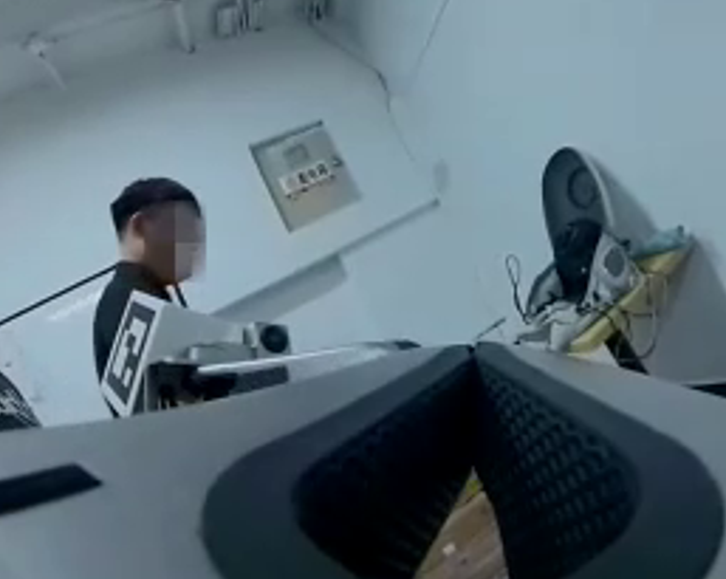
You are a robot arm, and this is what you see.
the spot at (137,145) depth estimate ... 2.31 m.
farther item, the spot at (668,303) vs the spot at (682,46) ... The spot at (668,303).
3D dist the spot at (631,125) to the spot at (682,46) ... 0.34 m.
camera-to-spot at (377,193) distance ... 2.45 m.
